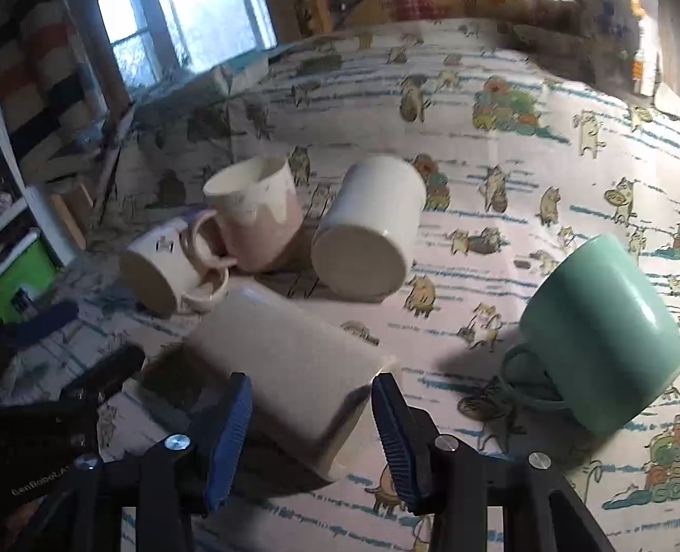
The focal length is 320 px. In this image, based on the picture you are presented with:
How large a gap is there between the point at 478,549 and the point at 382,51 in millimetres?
494

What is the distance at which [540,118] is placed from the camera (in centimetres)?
25.8

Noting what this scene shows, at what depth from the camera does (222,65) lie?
346mm

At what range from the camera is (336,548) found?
0.122 meters

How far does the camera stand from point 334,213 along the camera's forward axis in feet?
0.759

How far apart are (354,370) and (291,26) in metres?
0.531

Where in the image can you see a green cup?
(602,332)

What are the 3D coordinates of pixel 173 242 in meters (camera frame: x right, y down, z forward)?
(-0.148, -0.032, 0.261)

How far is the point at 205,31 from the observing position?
1.363 m

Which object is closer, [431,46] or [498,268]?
[498,268]

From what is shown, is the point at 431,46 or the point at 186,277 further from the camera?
the point at 431,46

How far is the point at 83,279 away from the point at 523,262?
0.582 m

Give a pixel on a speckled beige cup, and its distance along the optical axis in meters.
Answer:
[296, 382], 0.135 meters

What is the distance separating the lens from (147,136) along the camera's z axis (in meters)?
0.444

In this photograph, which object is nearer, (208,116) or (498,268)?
(498,268)

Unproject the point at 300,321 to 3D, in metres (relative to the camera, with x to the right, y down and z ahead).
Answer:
(-0.020, 0.023, 0.158)

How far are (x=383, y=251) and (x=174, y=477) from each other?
18.5 centimetres

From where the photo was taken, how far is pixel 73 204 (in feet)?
3.500

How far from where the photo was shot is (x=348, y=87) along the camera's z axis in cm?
31.9
